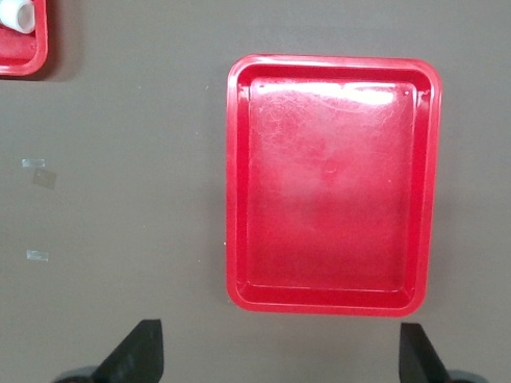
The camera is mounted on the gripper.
Tell me the sideways offset of the tray at (333, 136) relative to the end effector.
Right 4.3 centimeters
Along the tool's pointing axis, how far past the tip is the tray at (333, 136)?
About 37.8 centimeters
Is moving up or moving down in the wrist cam view what aims the gripper at the tray at (333, 136)?
Up
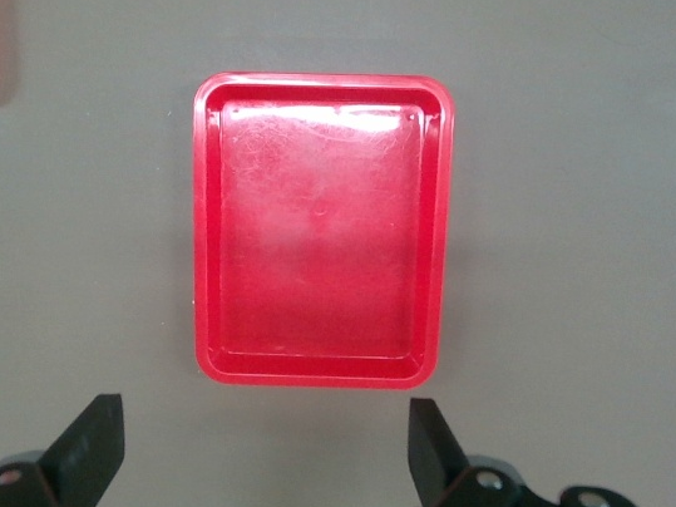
Tell me the sideways offset of the tray at (322, 170) relative to the end effector.
Right 3.6 centimeters
Along the tool's pointing axis, how far past the tip is the tray at (322, 170)?
About 37.5 centimeters
Is moving up or moving down in the wrist cam view what aims the gripper at the tray at (322, 170)?
Up
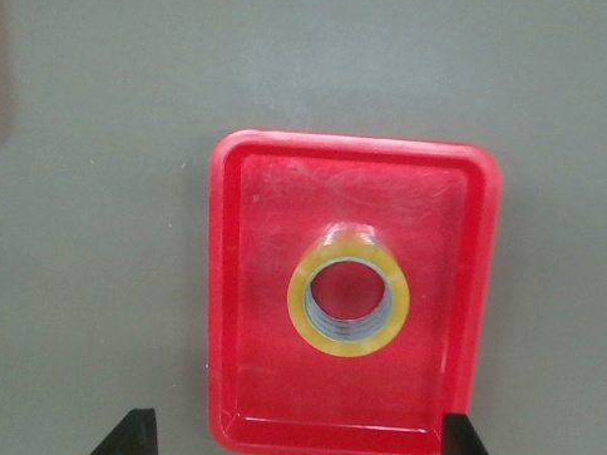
Tell me the sideways offset of the yellow tape roll at (336, 336) relative to the end effector.
Right 1.5 centimeters
Along the tool's pointing axis, how far past the tip is the yellow tape roll at (336, 336)?
About 29.3 centimeters
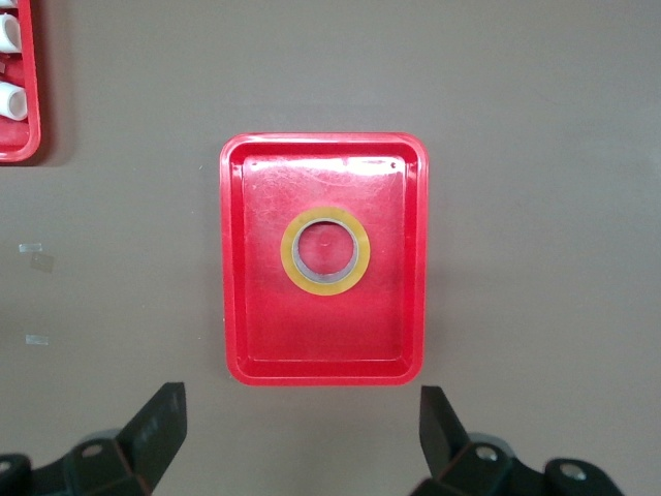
Tell me the sideways offset of the tape at (324, 284) relative to the end effector.
Right 0.4 centimeters
Along the tool's pointing axis, how far past the tip is the tape at (324, 284)?
About 33.6 centimeters
